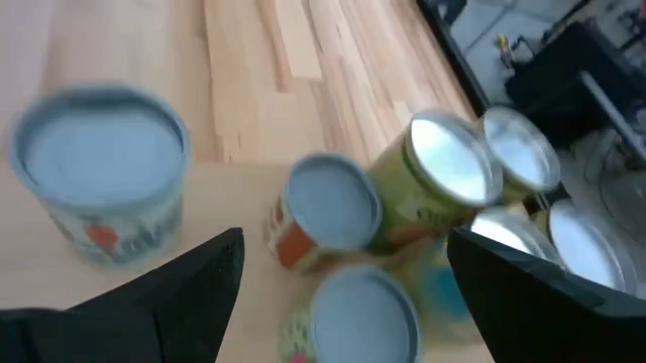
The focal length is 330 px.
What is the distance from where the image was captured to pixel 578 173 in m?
2.248

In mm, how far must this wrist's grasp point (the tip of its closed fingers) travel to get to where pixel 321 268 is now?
124

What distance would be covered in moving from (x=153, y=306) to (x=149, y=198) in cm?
8.4

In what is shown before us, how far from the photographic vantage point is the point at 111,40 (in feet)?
1.044

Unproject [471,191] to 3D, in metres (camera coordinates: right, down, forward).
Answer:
(0.086, 0.004, 0.186)

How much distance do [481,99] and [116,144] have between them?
0.504 m

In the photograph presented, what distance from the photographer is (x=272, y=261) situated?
22.3 centimetres

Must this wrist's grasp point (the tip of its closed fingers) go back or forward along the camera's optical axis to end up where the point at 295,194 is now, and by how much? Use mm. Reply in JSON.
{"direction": "forward", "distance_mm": 82}

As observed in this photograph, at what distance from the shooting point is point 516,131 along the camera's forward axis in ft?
0.786

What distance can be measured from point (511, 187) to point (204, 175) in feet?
0.689

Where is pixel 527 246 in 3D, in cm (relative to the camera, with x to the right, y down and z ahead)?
(11.6, 3.5, 18.3)

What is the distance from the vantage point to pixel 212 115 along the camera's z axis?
318 mm

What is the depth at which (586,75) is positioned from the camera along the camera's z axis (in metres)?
1.958

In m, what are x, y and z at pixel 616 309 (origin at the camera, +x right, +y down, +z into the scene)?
(0.052, 0.022, 0.057)

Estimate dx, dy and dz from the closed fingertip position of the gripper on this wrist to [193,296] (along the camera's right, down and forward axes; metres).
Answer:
(-0.039, 0.006, -0.038)

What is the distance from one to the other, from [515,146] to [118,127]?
24.3cm

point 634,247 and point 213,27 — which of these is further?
point 634,247

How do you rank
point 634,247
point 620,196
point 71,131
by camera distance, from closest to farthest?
1. point 71,131
2. point 634,247
3. point 620,196

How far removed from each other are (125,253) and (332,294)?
10.9cm

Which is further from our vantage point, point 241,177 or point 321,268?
point 241,177

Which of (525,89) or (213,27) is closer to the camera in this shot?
(213,27)

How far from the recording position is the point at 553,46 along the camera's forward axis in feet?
6.957

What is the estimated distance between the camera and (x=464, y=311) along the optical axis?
0.543 ft

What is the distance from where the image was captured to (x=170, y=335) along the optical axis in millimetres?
63

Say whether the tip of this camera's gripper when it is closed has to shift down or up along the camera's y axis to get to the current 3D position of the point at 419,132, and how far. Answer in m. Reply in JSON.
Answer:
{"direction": "up", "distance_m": 0.049}

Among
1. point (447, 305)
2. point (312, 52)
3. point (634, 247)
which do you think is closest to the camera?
point (447, 305)

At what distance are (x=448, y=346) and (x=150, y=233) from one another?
181 mm
